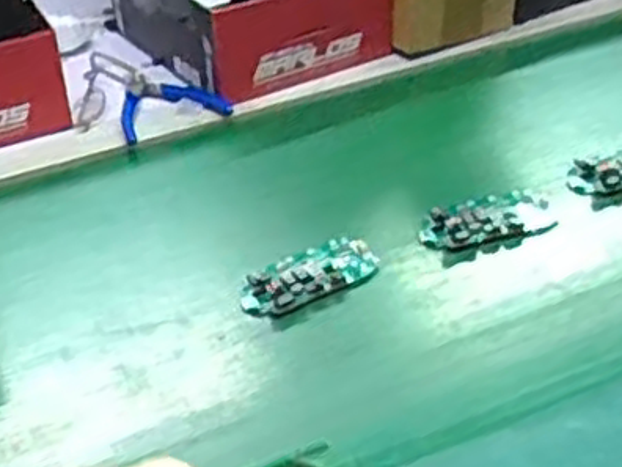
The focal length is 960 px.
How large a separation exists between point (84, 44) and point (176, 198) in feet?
0.841

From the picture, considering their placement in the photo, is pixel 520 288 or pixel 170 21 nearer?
pixel 520 288

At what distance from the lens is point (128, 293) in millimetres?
634

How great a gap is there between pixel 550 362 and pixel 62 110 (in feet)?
1.450

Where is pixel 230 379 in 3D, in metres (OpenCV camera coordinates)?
(-0.048, 0.087, 0.568)

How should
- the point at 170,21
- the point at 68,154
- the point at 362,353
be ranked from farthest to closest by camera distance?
the point at 170,21 → the point at 68,154 → the point at 362,353

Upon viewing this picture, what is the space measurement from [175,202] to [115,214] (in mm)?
50

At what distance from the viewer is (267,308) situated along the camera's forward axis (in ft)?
2.020

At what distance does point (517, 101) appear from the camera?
2.890ft

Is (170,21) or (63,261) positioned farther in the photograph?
(170,21)

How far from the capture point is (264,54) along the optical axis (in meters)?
0.825

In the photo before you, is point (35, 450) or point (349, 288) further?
point (349, 288)

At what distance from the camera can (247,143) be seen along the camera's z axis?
819 mm

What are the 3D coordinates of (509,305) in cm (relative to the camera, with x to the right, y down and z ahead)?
(12.2, 4.5, 61.8)

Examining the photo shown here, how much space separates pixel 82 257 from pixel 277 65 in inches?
10.70

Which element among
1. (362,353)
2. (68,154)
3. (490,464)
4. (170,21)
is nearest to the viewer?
(490,464)

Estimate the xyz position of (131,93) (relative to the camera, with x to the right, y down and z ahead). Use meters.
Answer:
(-0.159, -0.124, 0.841)

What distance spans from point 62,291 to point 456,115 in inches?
16.20

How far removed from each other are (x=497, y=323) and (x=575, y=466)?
4.87 inches

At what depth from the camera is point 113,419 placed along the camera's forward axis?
53.9 cm

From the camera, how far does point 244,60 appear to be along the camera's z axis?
81.1 centimetres

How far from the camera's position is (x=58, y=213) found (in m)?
0.714

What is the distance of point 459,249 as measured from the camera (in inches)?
26.28
